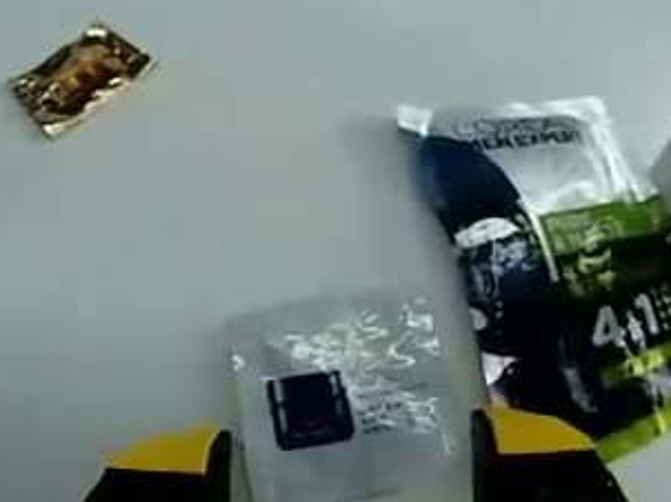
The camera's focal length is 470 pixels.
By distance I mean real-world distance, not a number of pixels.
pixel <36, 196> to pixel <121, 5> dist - 145 millimeters.
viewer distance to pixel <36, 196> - 164 millimeters.
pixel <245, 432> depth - 130 millimeters.
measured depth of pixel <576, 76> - 228 millimeters.
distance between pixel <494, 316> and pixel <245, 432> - 88 millimeters.
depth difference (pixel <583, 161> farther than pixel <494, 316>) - 38 millimeters.
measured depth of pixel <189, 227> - 163 millimeters.
